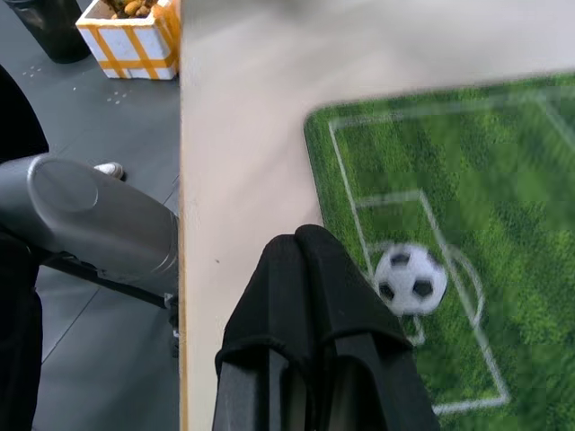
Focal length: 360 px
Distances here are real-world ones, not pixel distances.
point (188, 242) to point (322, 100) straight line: 0.100 m
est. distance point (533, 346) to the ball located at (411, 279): 0.041 m
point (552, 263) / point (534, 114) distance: 0.076 m
